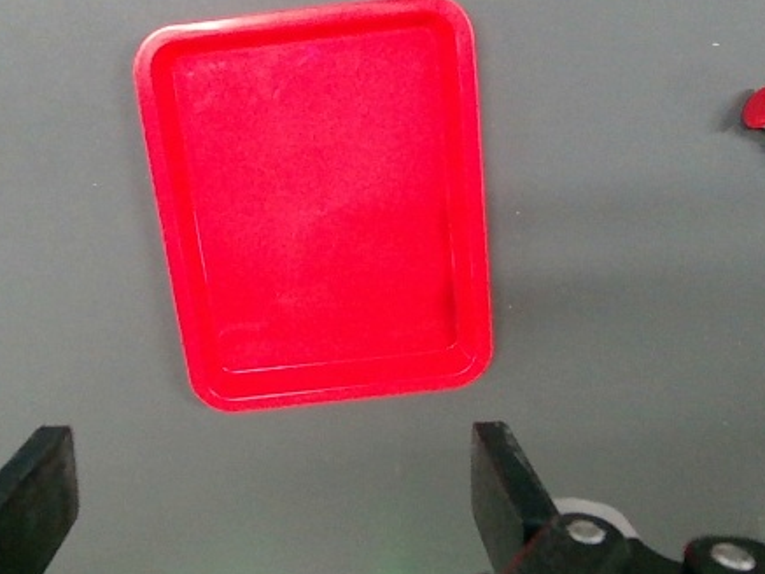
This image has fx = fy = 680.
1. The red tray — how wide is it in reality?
Just about 26.8 centimeters.
